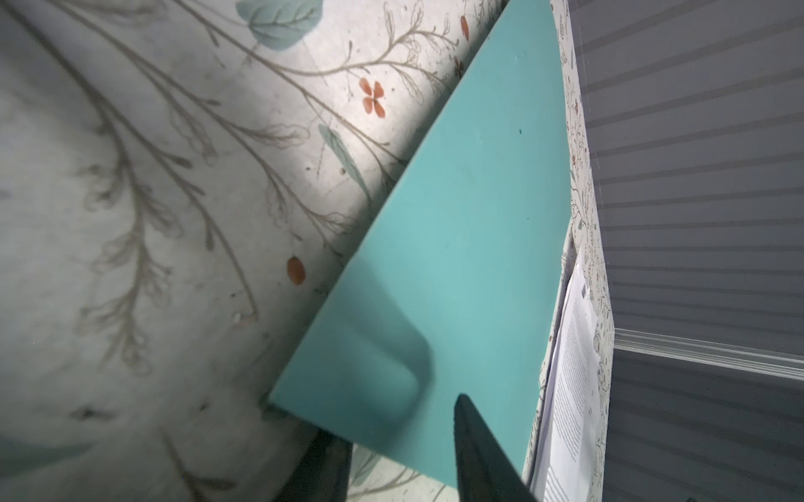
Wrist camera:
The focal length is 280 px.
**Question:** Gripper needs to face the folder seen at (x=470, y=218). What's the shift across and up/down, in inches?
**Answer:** 1.4in to the right, 1.5in up

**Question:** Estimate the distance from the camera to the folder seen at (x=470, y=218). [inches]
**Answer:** Roughly 5.6in

